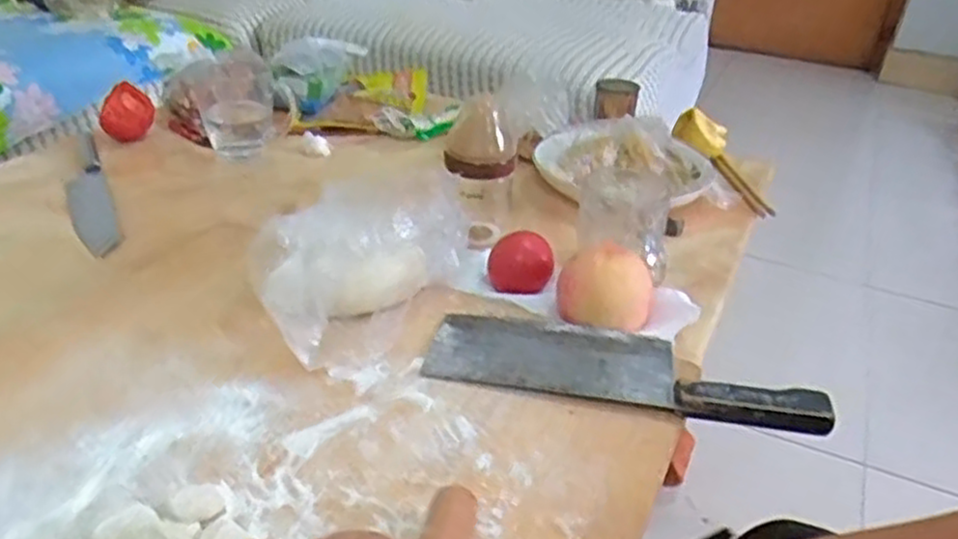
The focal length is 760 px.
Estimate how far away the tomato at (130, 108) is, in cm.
94.7
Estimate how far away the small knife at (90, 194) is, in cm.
80.4
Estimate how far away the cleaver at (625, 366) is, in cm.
55.2
